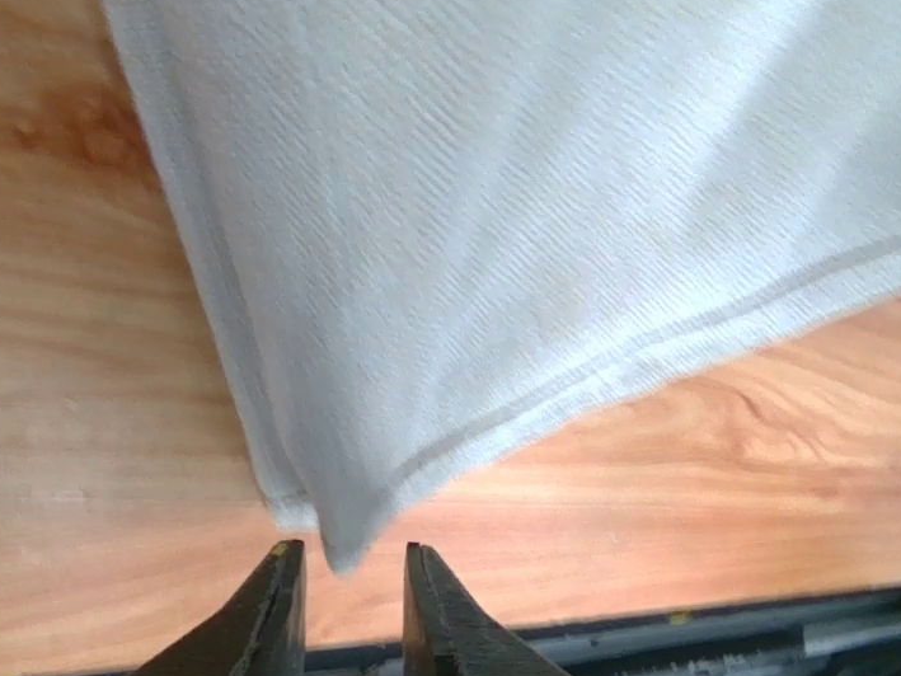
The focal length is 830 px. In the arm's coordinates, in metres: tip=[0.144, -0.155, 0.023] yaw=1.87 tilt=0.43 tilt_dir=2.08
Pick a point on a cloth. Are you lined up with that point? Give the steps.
Cloth: at (530, 196)
Spot straight below the gripper: (342, 539)
Gap right in the picture ≈ 0.036 m
Gap up in the picture ≈ 0.057 m
Picture right, in the arm's axes = (cos(yaw), sin(yaw)) = (cos(1.87), sin(1.87)) = (-0.295, 0.956)
Picture up, in the arm's axes = (-sin(yaw), cos(yaw)) = (-0.956, -0.295)
Move = gap right × picture right + gap up × picture up = 0.036 × (-0.295, 0.956) + 0.057 × (-0.956, -0.295) = (-0.065, 0.018) m
New position = tip + move = (0.144, -0.155) + (-0.065, 0.018) = (0.079, -0.137) m
Distance to move = √((-0.065)² + 0.018²) = 0.067 m
Lined up (within 0.02 m)? 0.067 ≥ 0.02, so no
